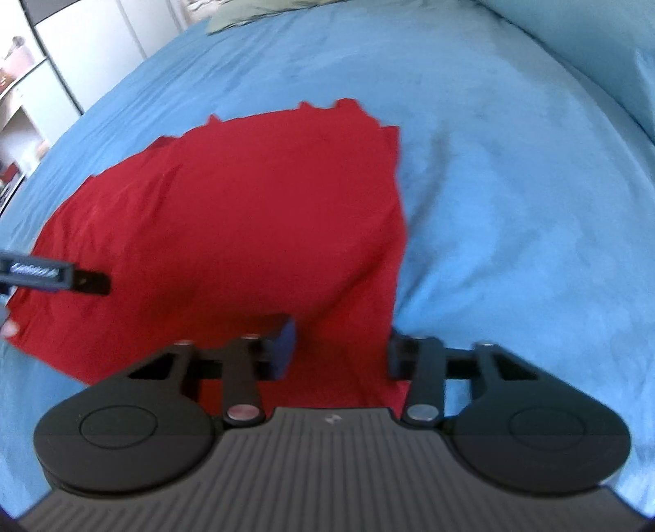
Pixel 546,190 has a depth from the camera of 6.3 in.
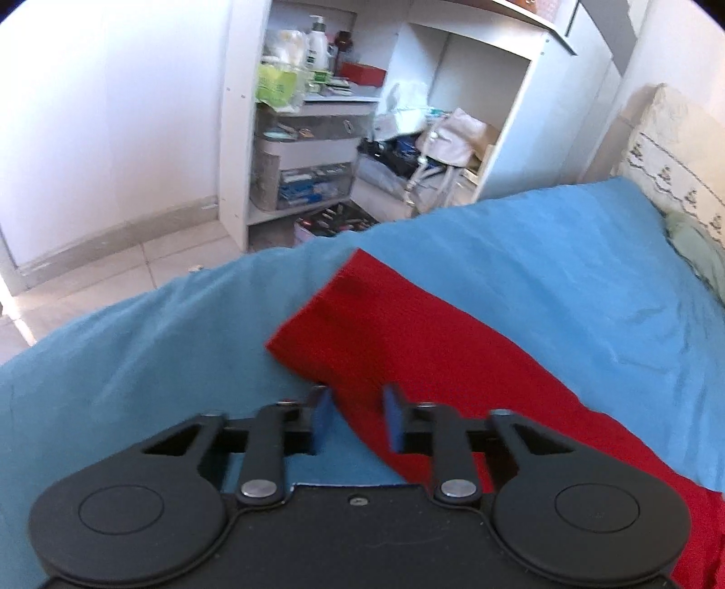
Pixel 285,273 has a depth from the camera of 9.4 in.
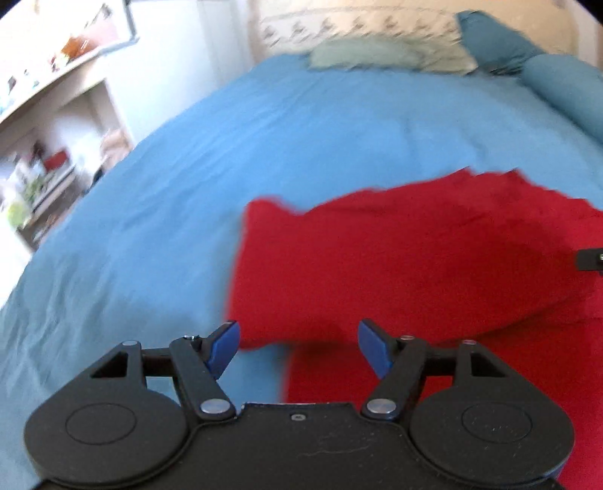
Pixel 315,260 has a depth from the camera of 9.5 in.
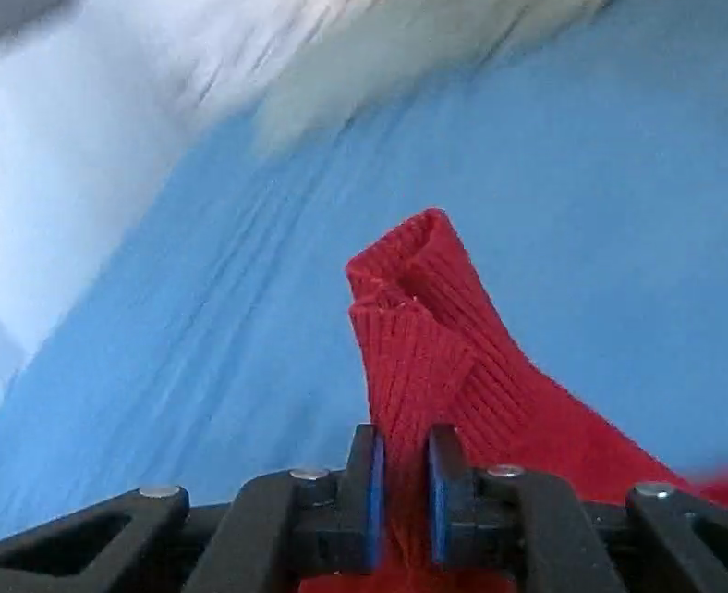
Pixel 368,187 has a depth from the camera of 29.3 in.
